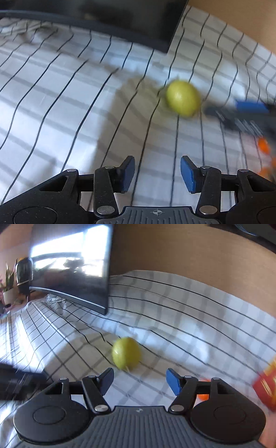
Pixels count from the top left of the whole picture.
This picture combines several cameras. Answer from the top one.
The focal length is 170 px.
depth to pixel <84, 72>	0.239 m.
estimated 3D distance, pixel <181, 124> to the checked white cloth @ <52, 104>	0.205 m.
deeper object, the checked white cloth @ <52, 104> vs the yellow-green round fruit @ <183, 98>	The yellow-green round fruit.
